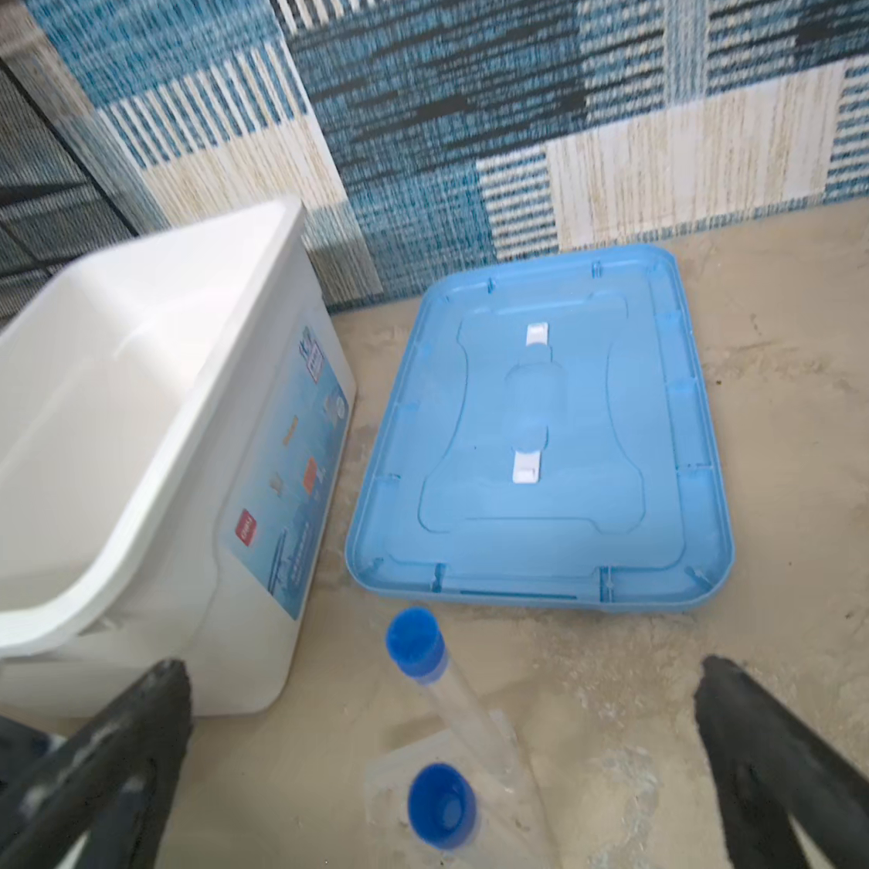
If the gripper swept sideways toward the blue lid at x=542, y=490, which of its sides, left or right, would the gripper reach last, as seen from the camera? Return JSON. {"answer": "right"}
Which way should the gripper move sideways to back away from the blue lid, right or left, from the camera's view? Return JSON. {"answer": "left"}
